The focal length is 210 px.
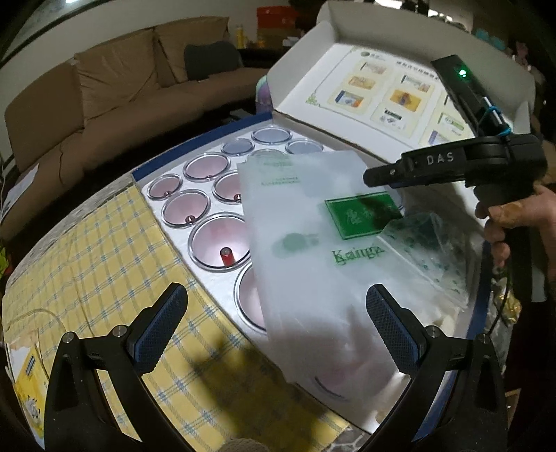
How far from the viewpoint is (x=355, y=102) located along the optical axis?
288 millimetres

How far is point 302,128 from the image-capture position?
0.331 metres

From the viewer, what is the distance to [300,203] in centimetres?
21.5

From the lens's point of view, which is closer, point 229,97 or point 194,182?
point 194,182

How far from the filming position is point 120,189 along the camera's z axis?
1.237 feet

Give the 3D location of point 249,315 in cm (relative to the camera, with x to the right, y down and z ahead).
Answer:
(-1.8, 6.3, 14.2)

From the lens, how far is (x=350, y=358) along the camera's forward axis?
120 millimetres

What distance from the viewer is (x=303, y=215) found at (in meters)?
0.204

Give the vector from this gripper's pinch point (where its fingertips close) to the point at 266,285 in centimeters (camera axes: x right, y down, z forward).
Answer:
(-0.6, 1.0, 2.7)

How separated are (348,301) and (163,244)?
265 millimetres

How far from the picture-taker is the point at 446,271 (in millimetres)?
163

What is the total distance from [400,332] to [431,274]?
0.134 m

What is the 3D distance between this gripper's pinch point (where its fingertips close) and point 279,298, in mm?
26

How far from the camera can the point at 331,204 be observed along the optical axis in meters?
0.215

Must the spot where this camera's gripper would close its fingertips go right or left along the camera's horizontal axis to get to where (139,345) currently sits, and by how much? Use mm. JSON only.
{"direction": "left", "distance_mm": 49}

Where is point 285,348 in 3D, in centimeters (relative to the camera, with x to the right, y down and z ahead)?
(0.7, 8.2, 12.7)

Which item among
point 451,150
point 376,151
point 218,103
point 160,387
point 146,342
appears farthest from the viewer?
point 218,103

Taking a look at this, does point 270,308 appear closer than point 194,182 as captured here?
Yes

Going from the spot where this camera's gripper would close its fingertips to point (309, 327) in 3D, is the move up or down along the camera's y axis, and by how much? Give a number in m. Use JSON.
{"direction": "down", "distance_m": 0.035}

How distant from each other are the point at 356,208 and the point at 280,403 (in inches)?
8.71

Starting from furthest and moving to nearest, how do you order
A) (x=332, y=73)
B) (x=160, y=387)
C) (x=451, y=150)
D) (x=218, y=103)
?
1. (x=218, y=103)
2. (x=332, y=73)
3. (x=160, y=387)
4. (x=451, y=150)

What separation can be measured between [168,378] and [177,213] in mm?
186

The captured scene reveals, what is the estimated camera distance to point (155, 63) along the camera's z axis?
88.3 cm

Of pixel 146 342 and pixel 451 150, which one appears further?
pixel 451 150

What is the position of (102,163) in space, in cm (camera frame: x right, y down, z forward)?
(-70.9, -25.4, 64.5)

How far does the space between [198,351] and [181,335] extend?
2.9 centimetres

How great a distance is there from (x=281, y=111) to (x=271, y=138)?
0.075 meters
